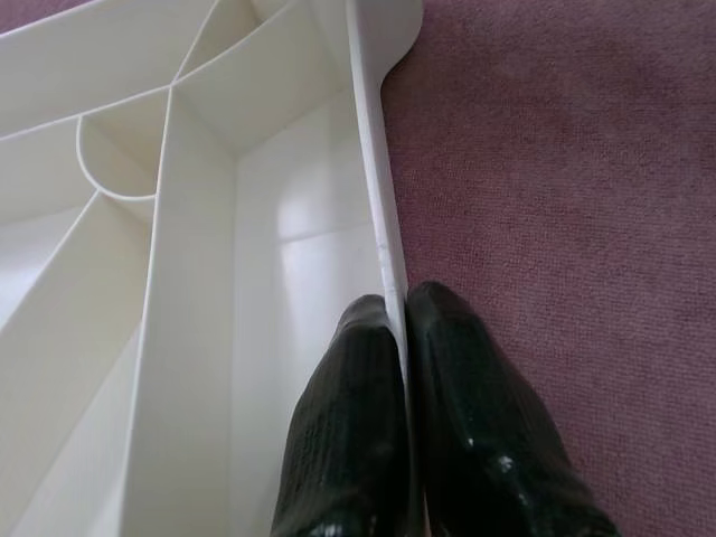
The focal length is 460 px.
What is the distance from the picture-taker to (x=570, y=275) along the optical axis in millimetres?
115

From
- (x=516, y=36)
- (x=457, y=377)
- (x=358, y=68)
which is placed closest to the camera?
(x=457, y=377)

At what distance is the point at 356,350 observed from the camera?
6.7 cm

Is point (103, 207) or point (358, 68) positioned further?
point (103, 207)

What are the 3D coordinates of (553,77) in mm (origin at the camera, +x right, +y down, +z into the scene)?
(60, -59, 143)

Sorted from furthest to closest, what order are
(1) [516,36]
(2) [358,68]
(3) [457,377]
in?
1. (1) [516,36]
2. (2) [358,68]
3. (3) [457,377]

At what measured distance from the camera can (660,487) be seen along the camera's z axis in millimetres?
91

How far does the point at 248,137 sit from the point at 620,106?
0.414 ft

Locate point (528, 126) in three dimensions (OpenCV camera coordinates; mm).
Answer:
(51, -42, 138)

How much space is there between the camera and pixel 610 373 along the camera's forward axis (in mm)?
103

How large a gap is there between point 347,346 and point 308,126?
123mm

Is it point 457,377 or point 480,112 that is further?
point 480,112

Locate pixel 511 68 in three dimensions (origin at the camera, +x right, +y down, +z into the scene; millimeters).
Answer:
(49, -65, 149)

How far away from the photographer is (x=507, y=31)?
15.5 cm

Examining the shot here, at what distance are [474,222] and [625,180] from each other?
0.041 meters

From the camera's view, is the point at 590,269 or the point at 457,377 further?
the point at 590,269

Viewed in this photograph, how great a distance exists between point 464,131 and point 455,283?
0.171ft

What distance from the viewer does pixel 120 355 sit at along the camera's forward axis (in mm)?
153

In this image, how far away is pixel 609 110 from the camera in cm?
13.2

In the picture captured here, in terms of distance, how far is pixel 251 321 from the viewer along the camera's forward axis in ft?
0.479

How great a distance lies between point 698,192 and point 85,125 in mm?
197

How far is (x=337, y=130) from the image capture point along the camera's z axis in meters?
0.165
